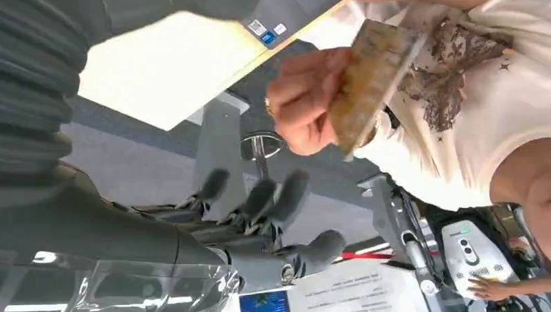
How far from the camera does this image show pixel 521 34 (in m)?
0.470

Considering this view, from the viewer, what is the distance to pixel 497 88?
474 mm

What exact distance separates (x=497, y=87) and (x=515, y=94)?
2.7 cm

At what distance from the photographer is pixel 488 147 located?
47.3 centimetres

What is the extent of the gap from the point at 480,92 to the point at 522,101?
0.057 m

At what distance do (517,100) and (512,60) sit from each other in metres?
0.069

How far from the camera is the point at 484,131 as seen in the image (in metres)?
0.480

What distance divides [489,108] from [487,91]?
29 millimetres

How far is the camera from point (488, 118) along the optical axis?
0.479 meters

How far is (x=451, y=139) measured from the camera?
0.513 m

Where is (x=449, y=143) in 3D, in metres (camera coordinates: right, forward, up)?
(0.300, 0.514, 0.022)

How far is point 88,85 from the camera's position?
0.457 metres

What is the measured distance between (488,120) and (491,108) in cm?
1.9

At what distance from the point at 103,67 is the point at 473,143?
59.3cm

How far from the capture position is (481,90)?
489 millimetres

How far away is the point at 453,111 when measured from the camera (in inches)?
20.34

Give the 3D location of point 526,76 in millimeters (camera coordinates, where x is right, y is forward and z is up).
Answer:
(385, 458, 122)

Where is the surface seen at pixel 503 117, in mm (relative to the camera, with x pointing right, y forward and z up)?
(356, 465, 60)
